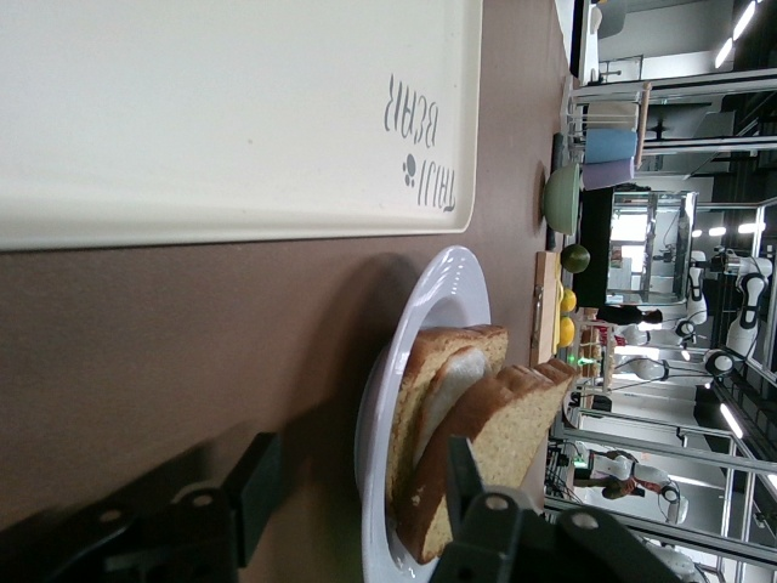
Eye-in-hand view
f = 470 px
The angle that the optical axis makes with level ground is 24 degrees.
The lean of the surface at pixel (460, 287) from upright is 71 degrees.
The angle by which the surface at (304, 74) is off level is 0 degrees.
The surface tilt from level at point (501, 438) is 24 degrees.
